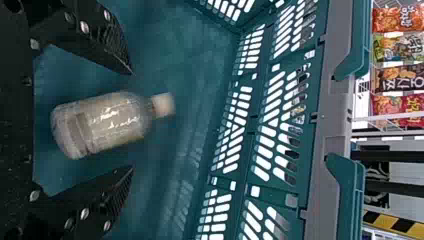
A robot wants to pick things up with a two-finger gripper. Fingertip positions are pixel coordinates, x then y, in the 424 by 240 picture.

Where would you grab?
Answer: [[114, 86], [134, 148]]

